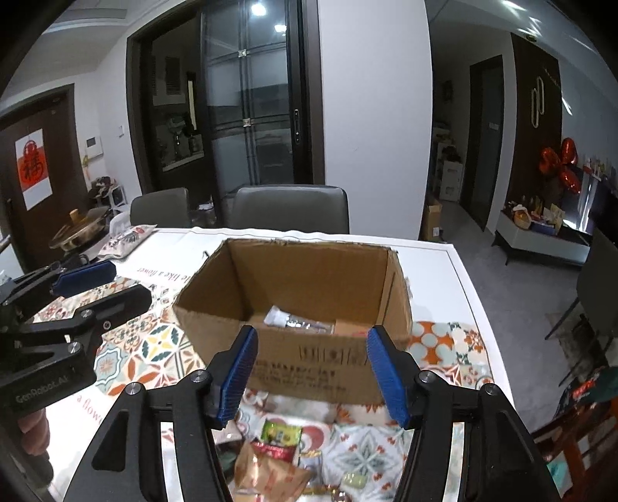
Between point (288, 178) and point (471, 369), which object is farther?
point (288, 178)

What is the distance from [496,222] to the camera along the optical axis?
76.76 inches

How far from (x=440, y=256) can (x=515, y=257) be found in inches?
82.66

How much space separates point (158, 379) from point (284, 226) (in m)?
0.542

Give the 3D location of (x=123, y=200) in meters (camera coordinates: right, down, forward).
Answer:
(-1.796, -0.621, 1.669)

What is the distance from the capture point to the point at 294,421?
255 millimetres

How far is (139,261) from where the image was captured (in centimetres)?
59.4

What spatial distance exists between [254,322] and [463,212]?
324.4 centimetres

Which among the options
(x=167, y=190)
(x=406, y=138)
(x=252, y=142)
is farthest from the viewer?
(x=252, y=142)

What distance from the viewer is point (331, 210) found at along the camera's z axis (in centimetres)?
67.8

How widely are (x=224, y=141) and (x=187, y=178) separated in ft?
3.377

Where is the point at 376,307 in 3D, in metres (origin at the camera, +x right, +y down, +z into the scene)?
(0.096, 0.063, 0.350)

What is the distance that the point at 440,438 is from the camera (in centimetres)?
4.9

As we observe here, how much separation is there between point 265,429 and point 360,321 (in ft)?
0.725

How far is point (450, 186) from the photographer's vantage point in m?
2.916

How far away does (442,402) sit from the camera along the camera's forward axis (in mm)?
62

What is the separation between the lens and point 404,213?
1344 millimetres

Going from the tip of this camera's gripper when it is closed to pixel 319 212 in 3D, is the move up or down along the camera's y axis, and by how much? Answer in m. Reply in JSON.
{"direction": "up", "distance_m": 0.193}

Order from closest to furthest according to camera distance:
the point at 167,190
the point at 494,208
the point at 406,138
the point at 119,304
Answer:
the point at 119,304 → the point at 167,190 → the point at 406,138 → the point at 494,208

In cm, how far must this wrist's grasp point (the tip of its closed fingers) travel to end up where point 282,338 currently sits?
7.5

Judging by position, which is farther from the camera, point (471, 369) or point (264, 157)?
point (264, 157)

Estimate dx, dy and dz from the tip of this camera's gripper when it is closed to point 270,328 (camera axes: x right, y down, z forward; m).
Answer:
(-0.037, 0.015, 0.063)

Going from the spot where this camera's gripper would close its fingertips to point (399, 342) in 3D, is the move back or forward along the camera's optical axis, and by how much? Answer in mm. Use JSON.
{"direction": "forward", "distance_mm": 50}

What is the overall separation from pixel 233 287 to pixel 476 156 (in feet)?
11.200

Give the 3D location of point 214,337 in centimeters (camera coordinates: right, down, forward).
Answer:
(-10.0, 7.2, 21.8)

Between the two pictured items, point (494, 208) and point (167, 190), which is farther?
point (494, 208)

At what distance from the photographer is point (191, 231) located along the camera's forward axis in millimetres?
730
